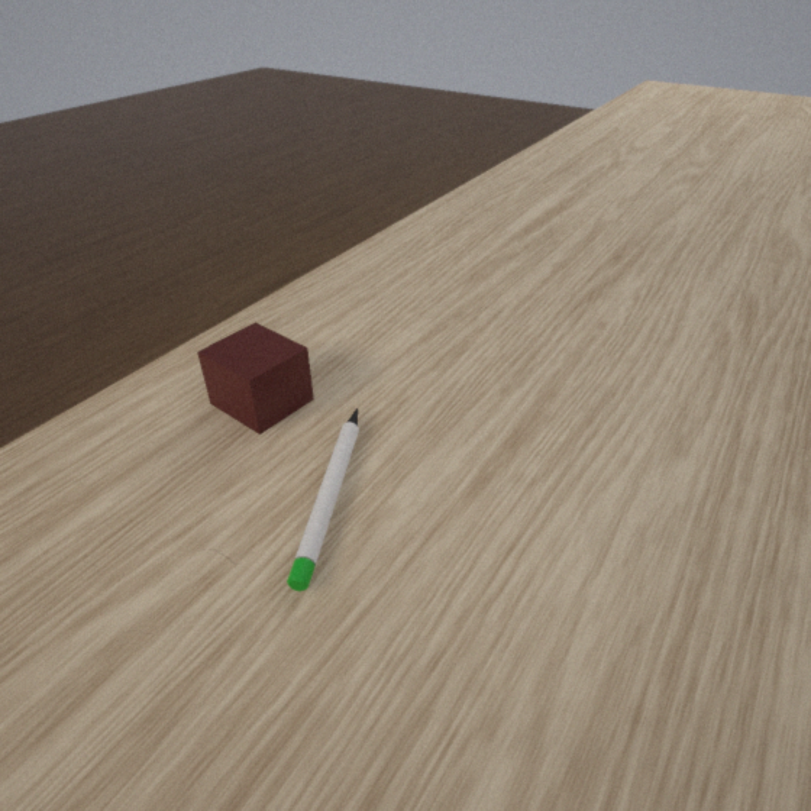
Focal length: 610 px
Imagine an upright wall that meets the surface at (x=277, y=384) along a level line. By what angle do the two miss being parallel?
about 0°

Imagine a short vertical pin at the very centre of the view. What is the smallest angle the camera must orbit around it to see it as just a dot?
about 52°

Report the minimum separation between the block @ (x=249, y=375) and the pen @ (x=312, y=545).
about 3 cm

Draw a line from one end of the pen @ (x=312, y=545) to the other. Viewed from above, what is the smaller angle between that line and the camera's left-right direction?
about 82°

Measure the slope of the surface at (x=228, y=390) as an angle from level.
about 90°

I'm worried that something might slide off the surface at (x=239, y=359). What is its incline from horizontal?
about 0°

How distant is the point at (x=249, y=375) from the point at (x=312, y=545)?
about 9 cm

